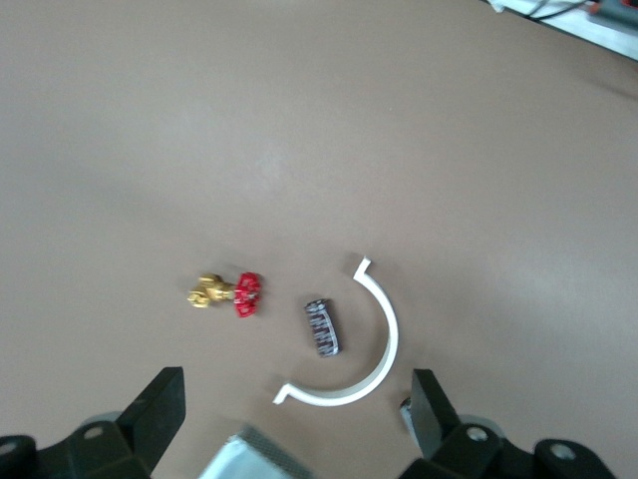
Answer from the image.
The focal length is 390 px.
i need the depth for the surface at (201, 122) Somewhere near 458mm.
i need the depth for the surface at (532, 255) Somewhere near 439mm.
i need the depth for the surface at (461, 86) Somewhere near 435mm.
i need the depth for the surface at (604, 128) Somewhere near 426mm.
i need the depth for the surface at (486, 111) Somewhere near 434mm.
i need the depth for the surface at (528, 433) Somewhere near 451mm.
